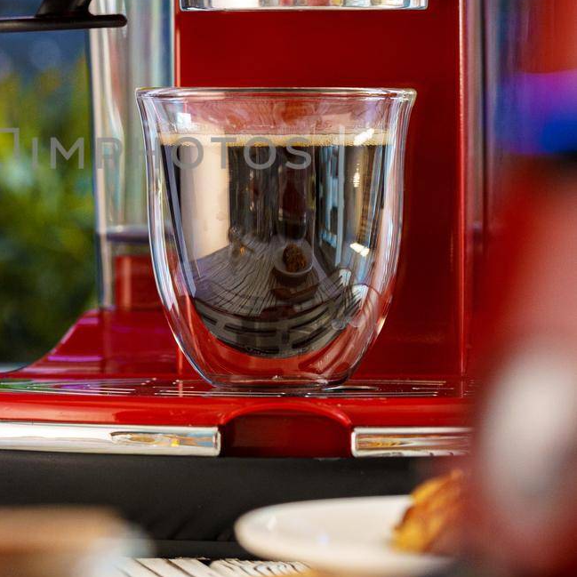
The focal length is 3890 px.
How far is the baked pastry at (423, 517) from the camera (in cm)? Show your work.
Edge pixels: (446, 473), (446, 556)
Real size: about 2.2 cm
Size in pixels = 556 - 473 = 83 px
Distance from the camera = focal length * real size / size in pixels = 3890 * 2.2 / 83 = 103.1 cm
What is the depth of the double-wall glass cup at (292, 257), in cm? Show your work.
Edge pixels: (275, 88), (275, 386)
Real size: about 8.9 cm
Size in pixels = 386 - 88 = 298 px
Distance from the camera = focal length * real size / size in pixels = 3890 * 8.9 / 298 = 116.2 cm
